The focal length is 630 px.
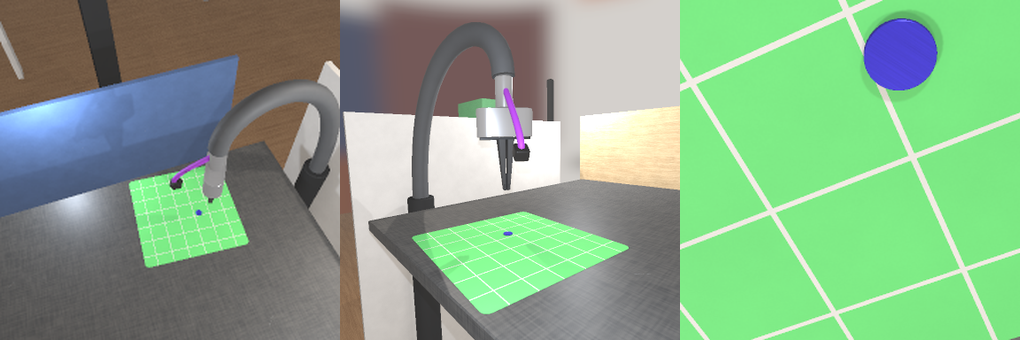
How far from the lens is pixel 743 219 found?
21.2 cm

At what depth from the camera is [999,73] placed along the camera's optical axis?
187 mm

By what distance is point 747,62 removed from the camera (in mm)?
184

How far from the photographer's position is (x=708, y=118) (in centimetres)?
19.3

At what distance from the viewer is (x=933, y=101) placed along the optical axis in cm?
19.1

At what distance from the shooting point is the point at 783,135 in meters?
0.20

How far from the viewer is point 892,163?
202 millimetres

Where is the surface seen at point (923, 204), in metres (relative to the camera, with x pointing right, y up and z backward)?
(0.025, -0.012, -0.210)

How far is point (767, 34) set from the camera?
0.589ft

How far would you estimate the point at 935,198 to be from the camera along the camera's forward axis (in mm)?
209
